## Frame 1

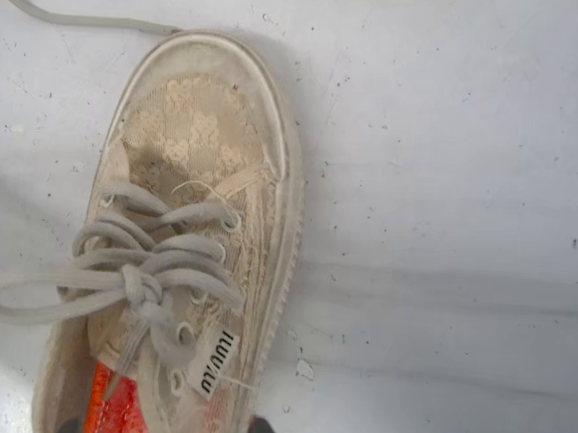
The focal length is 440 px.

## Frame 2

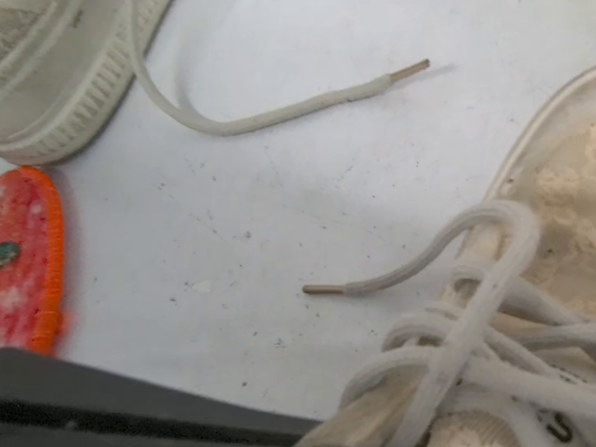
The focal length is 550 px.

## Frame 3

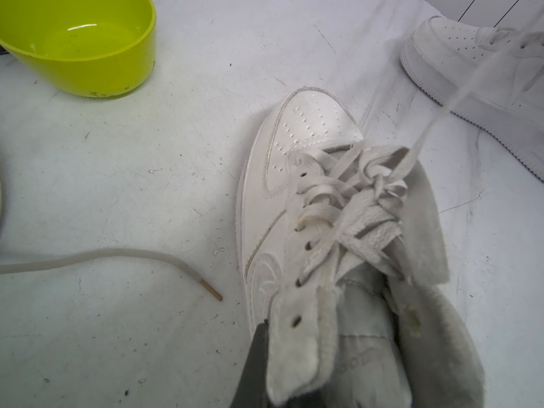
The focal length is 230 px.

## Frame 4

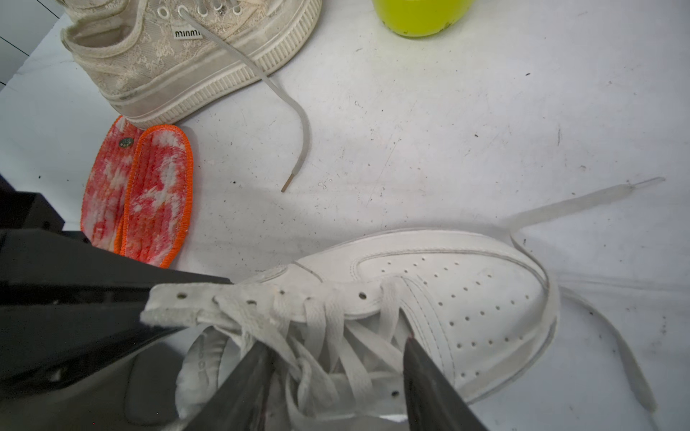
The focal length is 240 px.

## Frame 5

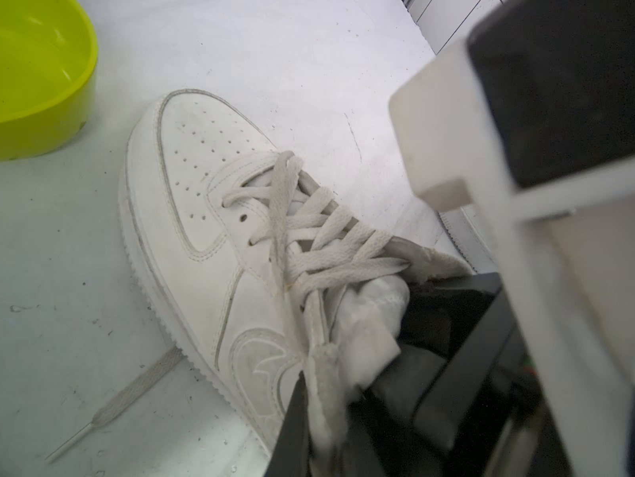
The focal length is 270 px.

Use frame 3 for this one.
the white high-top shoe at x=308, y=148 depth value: 14 cm.
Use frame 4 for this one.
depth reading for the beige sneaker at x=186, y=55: 23 cm.
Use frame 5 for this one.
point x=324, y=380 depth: 7 cm.
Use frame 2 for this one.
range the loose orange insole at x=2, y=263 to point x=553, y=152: 26 cm.
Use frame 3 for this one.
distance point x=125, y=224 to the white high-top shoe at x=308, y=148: 14 cm.
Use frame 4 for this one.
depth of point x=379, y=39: 26 cm.
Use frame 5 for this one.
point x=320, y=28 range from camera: 33 cm.
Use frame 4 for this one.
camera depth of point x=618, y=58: 20 cm.
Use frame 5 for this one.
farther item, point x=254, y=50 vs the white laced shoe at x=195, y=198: Point x=254, y=50.
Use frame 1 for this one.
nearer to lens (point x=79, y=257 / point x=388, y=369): Point x=79, y=257.
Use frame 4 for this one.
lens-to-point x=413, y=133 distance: 22 cm.
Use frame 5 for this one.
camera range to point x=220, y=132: 15 cm.
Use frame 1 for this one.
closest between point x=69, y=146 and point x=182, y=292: Point x=182, y=292.
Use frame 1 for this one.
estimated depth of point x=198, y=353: 17 cm.
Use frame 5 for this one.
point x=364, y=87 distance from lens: 33 cm.
